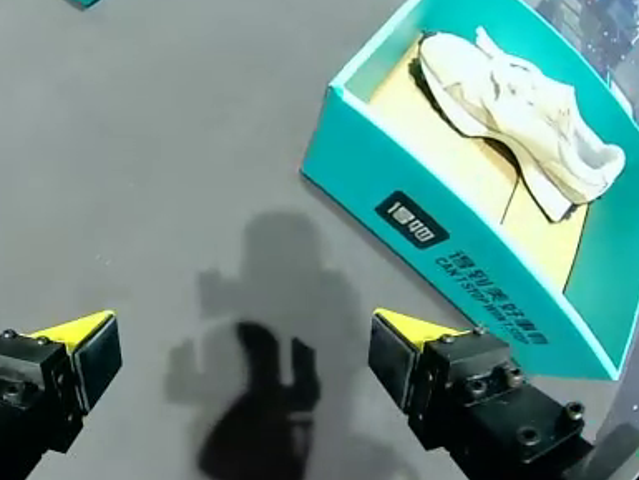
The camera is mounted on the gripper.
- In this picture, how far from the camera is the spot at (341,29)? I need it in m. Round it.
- 0.40 meters
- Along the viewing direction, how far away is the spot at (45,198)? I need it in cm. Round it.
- 29 centimeters
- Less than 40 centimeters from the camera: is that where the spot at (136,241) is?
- yes
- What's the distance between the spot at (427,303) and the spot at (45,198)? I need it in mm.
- 412 millimeters
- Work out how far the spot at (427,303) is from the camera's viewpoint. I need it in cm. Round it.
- 34 centimeters
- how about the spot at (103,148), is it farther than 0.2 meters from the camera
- yes
